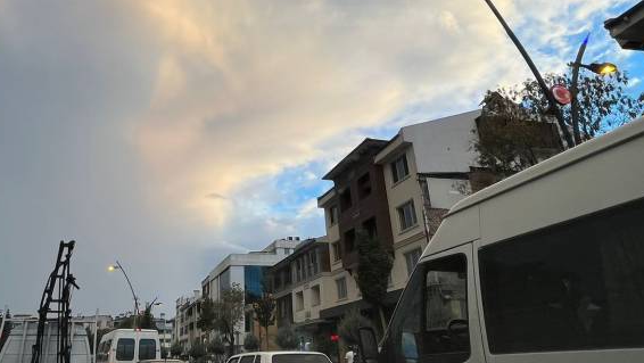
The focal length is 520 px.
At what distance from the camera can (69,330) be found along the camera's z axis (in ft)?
50.5

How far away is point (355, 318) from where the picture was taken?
32.9 m

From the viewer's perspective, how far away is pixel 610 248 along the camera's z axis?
2.95 meters

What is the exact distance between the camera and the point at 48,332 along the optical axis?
48.6 feet

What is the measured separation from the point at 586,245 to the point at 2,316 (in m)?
17.0

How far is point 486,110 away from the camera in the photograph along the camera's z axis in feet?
54.3

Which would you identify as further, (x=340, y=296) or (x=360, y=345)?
(x=340, y=296)

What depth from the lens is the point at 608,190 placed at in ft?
9.80

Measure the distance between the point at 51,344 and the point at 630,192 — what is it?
1607 centimetres

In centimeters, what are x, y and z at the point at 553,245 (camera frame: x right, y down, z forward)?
(130, 35, 327)

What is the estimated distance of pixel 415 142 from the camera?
3204 centimetres

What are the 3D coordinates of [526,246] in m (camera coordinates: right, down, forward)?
(1.22, 0.38, 3.46)

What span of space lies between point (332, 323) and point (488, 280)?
128ft

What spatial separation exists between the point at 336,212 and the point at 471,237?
3736cm

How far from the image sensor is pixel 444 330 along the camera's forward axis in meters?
4.12

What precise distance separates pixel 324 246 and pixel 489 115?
28.1 meters

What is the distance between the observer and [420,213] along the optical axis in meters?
30.9

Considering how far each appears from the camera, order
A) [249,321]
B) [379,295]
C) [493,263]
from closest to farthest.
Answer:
[493,263] < [379,295] < [249,321]

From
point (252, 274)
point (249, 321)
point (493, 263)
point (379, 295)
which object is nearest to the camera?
point (493, 263)

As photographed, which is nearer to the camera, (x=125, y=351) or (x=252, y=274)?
(x=125, y=351)

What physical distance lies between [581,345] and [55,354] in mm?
15500

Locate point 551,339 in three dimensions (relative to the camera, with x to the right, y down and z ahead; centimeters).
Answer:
(124, 86, 319)

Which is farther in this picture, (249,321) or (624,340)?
(249,321)
